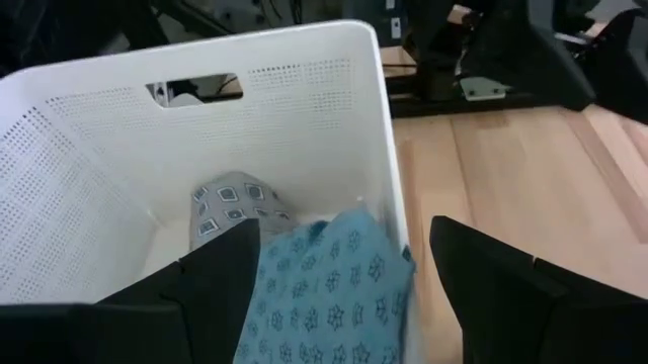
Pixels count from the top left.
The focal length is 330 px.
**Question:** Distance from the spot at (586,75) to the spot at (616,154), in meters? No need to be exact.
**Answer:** ~0.22 meters

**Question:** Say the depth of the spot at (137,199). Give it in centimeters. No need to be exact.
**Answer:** ~36 centimeters

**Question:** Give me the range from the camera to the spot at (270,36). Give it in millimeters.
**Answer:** ~230 millimeters

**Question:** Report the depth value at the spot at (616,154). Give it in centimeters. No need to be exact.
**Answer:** ~38 centimeters

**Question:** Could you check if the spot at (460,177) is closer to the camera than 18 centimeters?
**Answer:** no

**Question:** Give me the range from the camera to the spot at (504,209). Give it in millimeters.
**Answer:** ~356 millimeters

